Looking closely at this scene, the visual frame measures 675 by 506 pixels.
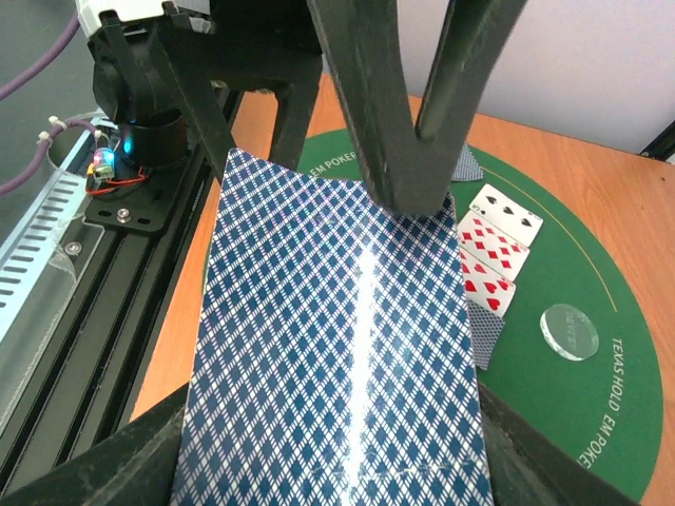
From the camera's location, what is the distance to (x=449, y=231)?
0.301 ft

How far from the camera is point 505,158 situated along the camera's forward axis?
0.585 meters

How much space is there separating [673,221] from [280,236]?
2.332ft

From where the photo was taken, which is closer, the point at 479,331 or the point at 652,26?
the point at 479,331

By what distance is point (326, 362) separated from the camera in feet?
0.253

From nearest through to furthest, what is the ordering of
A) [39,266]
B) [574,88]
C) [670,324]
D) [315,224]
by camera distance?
[315,224] → [39,266] → [670,324] → [574,88]

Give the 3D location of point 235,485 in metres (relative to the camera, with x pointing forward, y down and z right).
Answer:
(0.067, 0.038, -0.017)

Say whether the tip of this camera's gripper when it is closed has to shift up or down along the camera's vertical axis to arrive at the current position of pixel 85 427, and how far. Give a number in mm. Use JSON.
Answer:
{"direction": "down", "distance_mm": 93}

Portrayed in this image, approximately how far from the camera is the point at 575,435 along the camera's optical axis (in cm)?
36.8

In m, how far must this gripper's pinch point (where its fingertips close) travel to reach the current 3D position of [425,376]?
0.027

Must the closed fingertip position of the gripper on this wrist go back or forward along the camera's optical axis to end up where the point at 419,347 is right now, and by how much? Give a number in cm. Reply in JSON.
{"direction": "back", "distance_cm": 1.7}

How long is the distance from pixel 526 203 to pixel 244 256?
52.5cm

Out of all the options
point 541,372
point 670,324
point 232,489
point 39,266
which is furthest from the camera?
point 670,324

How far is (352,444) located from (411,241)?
43mm

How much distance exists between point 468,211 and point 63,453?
0.451 metres

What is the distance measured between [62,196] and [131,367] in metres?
0.184

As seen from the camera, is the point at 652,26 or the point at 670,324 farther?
the point at 652,26

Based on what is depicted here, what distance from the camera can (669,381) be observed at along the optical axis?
0.429 metres

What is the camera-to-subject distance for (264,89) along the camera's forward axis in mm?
170

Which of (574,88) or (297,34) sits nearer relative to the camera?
(297,34)

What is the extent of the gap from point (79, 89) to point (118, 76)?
0.676 ft

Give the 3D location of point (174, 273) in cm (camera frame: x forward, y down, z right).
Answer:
(38.5, 2.1, -15.2)

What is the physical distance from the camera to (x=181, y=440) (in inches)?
2.61

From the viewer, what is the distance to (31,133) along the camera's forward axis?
0.419 m

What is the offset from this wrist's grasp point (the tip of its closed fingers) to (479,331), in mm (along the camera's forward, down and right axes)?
(307, 46, 138)

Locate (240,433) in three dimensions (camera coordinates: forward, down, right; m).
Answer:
(0.070, 0.031, -0.016)

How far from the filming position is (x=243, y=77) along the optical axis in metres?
0.158
